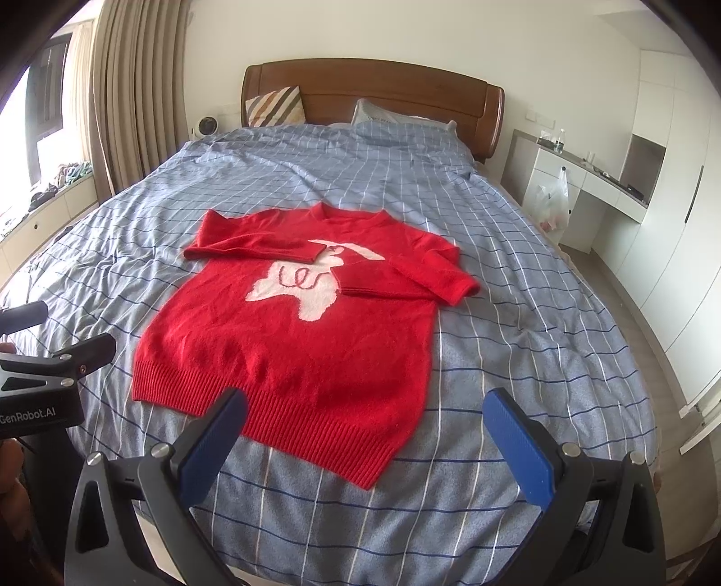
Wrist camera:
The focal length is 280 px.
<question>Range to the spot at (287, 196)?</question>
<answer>~24.7 inches.</answer>
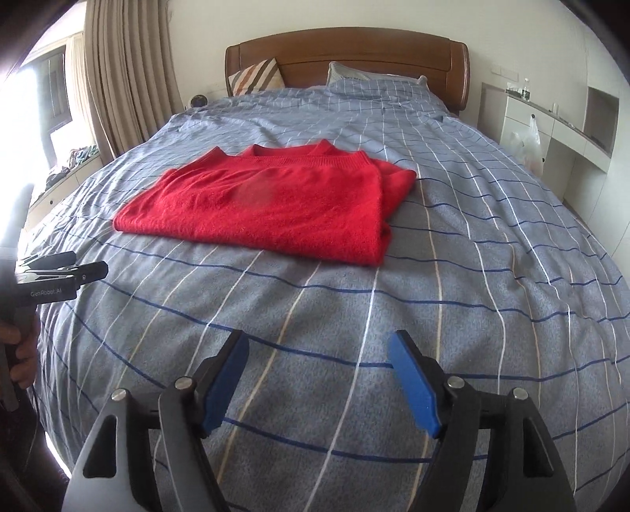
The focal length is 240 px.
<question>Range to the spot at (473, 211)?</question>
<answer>~9.7 inches.</answer>
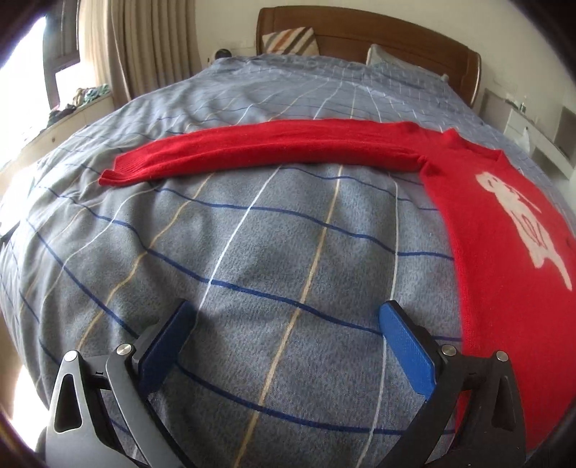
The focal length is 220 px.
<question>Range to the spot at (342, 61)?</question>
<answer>~38.1 inches.</answer>
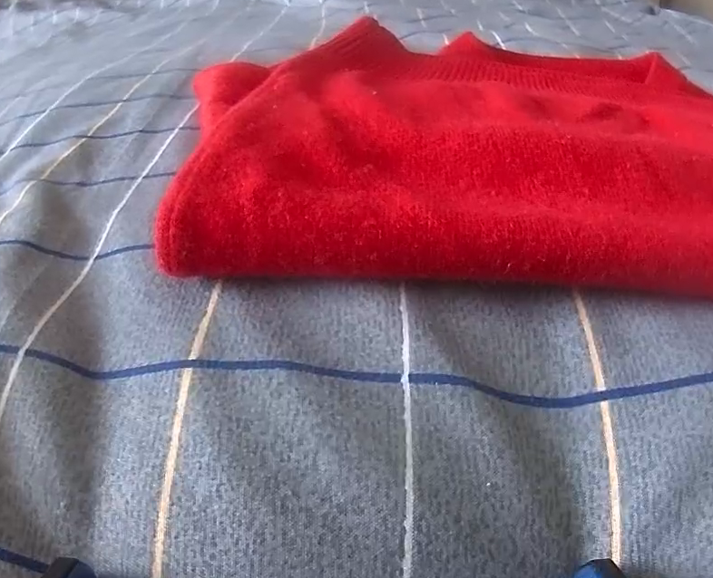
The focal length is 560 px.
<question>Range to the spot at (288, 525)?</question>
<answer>~3.4 inches.</answer>
